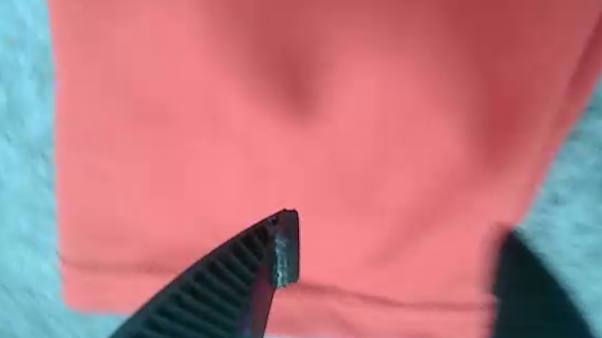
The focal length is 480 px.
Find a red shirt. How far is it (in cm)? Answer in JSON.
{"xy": [300, 51], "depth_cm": 15.2}
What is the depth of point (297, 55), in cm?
15.3
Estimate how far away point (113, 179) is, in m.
0.175
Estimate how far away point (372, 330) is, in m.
0.195
